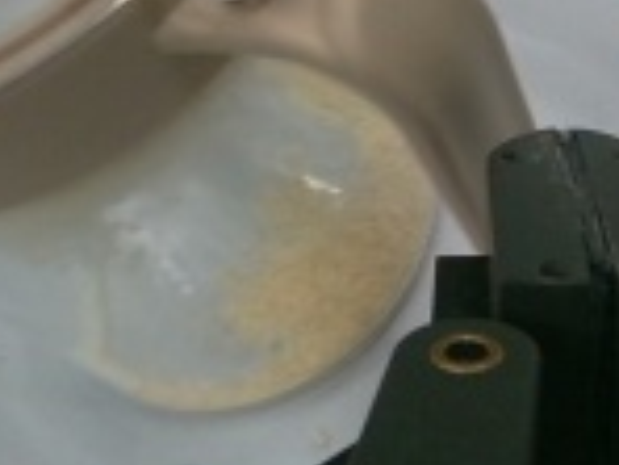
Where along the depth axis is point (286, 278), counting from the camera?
About 0.186 m.
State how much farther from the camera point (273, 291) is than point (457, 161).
0.093 m behind.
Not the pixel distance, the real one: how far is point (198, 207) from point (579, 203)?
Roughly 0.131 m.
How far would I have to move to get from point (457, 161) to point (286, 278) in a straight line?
Around 0.097 m.
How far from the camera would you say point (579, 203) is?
0.081 m.
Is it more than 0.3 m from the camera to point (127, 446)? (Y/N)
N
